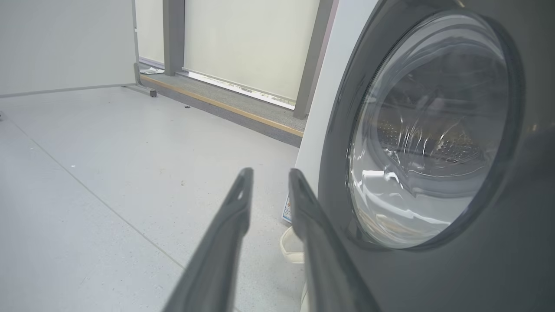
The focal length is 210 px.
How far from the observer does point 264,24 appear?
151.4 centimetres

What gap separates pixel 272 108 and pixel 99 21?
1.254 m

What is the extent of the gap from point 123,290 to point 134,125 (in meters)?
1.016

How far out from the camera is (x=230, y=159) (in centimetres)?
108.8

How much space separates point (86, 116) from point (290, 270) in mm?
1465

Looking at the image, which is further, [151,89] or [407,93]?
[151,89]

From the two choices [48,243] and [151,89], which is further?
[151,89]

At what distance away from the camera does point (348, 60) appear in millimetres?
463

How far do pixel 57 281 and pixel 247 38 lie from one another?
5.458 ft

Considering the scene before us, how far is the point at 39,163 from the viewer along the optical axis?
84.0 centimetres

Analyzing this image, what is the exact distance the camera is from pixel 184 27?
6.071 feet

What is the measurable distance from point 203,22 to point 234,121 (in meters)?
0.940

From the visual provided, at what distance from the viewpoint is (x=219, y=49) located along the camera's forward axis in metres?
1.776

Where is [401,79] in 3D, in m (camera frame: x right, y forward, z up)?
(0.265, 0.444, 0.151)

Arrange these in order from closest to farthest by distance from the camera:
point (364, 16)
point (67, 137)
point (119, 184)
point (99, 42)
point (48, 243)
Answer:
point (364, 16), point (48, 243), point (119, 184), point (67, 137), point (99, 42)

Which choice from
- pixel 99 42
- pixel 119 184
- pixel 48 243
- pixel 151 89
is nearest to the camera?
pixel 48 243

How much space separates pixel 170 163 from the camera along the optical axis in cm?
98.3

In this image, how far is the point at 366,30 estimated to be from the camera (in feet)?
1.374

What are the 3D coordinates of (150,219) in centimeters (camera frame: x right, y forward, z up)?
(-40.7, 69.1, -22.1)

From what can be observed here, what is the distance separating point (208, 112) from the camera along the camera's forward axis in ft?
5.374

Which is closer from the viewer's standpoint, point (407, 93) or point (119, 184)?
point (407, 93)

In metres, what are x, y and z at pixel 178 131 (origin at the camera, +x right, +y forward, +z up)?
(-0.574, 1.270, 0.119)

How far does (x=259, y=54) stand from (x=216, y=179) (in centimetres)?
110.8
